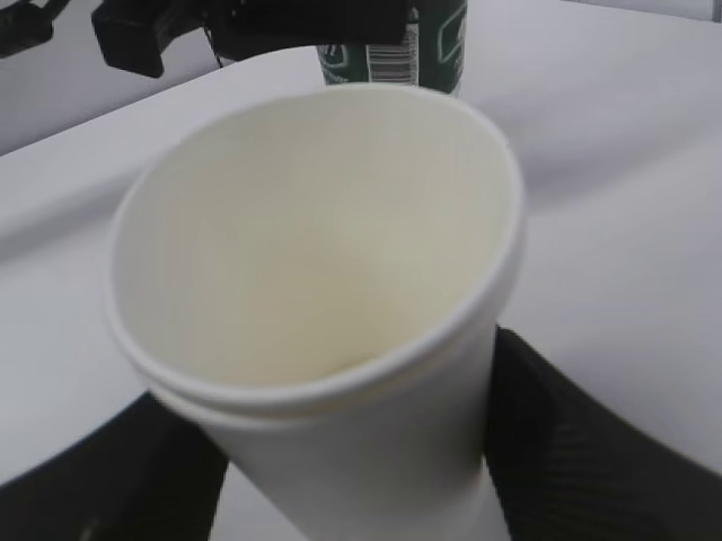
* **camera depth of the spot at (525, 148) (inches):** 13.3
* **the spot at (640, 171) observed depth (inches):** 11.4
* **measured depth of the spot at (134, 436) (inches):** 3.1
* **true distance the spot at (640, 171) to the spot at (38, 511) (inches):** 11.7
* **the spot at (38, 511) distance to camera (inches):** 2.4
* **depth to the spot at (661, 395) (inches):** 7.4
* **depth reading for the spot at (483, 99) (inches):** 16.1
